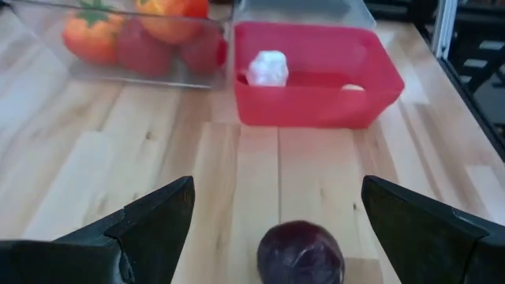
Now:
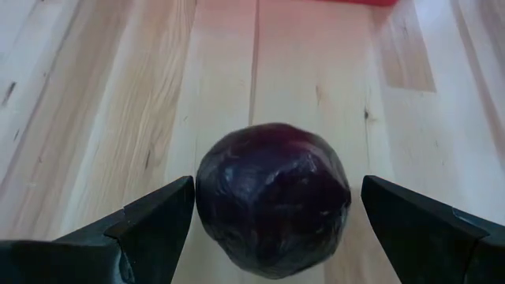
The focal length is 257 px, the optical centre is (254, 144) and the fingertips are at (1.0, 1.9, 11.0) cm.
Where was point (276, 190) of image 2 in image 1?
[304, 261]
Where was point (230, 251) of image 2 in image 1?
out of view
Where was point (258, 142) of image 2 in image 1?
[291, 235]
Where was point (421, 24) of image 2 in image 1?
[387, 140]
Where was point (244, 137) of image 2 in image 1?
[283, 230]
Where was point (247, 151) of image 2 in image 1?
[286, 239]
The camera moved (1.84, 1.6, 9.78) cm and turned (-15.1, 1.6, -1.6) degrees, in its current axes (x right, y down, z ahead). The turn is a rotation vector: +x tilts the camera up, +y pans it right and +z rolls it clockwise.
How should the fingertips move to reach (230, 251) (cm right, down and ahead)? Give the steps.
Same point in image 1: out of view, so can't triangulate
Estimated depth ~ 9.3 cm
Right of the camera = (x - centre x) * depth / focal length = (230 - 254) * 9.3 / 257 = -0.9 cm
Down from the camera = (y - centre y) * depth / focal length = (251 - 144) * 9.3 / 257 = 3.9 cm
From the fingertips = (right, down, depth) - fingertips = (-0.9, 3.9, 9.3) - (1.0, 1.9, 11.0) = (-1.9, 2.0, -1.7) cm
If I closed now, would that point be between the fingertips? maybe
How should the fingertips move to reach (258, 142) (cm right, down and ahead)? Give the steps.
Same point in image 1: (291, 235)
Lens distortion: small
Without the rotation = (291, 235) rotated by (15.1, -1.6, 1.6) degrees = (280, 164)
Shift in x = 280 - 258 = 22 px
Pixels from centre = 280 - 254 = 26 px
Depth = (focal length * move right - pixels from centre * move ahead) / shift = (257 * 1.84 - 26 * 9.78) / 22 = (472.88 - 254.28) / 22 = 218.6 / 22 = 9.9 cm
Right of the camera = (x - centre x) * depth / focal length = (258 - 254) * 9.9 / 257 = 0.2 cm
Down from the camera = (y - centre y) * depth / focal length = (142 - 144) * 9.9 / 257 = -0.1 cm
From the fingertips = (right, down, depth) - fingertips = (0.2, -0.1, 9.9) - (1.0, 1.9, 11.0) = (-0.8, -2.0, -1.1) cm
If I closed now, would that point be between the fingertips? no
